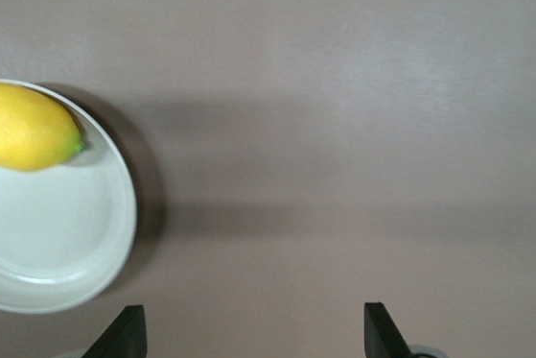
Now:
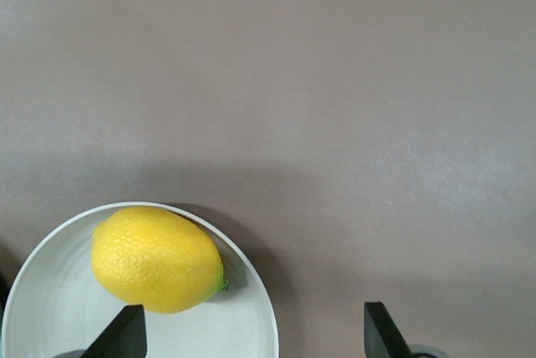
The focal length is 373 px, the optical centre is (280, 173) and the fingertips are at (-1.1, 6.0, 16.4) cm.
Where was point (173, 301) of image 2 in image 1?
[23, 159]
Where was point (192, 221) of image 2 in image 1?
[46, 95]
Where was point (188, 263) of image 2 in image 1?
[31, 124]
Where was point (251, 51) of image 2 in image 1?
out of view
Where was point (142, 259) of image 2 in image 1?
out of view
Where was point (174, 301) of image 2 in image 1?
[24, 159]
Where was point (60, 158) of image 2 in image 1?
out of view
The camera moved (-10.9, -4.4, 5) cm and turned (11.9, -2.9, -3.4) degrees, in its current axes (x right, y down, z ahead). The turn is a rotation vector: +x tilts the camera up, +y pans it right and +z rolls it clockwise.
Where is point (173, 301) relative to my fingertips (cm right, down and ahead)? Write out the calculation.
In image 1: (23, 159)
Lens distortion: small
With the camera's turn undone = (23, 159) rotated by (-11.9, 2.9, 3.4) degrees = (47, 222)
Shift in x = 47 − 173 = -126 px
Pixels from centre = 47 − 280 = -233 px
Depth = (focal length × move right − pixels from centre × move ahead) / shift = (373 × (-10.9) − (-233) × 5) / (-126) = (-4065.7 − (-1165)) / (-126) = -2900.7 / (-126) = 23.0 cm
Right of the camera = (x − centre x) × depth / focal length = (173 − 280) × 23.0 / 373 = -6.6 cm
Down from the camera = (y − centre y) × depth / focal length = (301 − 173) × 23.0 / 373 = 7.9 cm
From the fingertips = (right, down, depth) − fingertips = (-6.6, 7.9, 23.0) − (-1.1, 6.0, 16.4) = (-5.5, 1.9, 6.6) cm
Is that point where the fingertips would close? no
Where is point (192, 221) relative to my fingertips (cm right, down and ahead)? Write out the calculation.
In image 1: (46, 95)
Lens distortion: small
With the camera's turn undone = (46, 95) rotated by (-11.9, 2.9, 3.4) degrees = (79, 162)
Shift in x = 79 − 192 = -113 px
Pixels from centre = 79 − 280 = -201 px
Depth = (focal length × move right − pixels from centre × move ahead) / shift = (373 × (-10.9) − (-201) × 5) / (-113) = (-4065.7 − (-1005)) / (-113) = -3060.7 / (-113) = 27.1 cm
Right of the camera = (x − centre x) × depth / focal length = (192 − 280) × 27.1 / 373 = -6.4 cm
Down from the camera = (y − centre y) × depth / focal length = (221 − 173) × 27.1 / 373 = 3.5 cm
From the fingertips = (right, down, depth) − fingertips = (-6.4, 3.5, 27.1) − (-1.1, 6.0, 16.4) = (-5.3, -2.5, 10.7) cm
Is that point where the fingertips would close? no
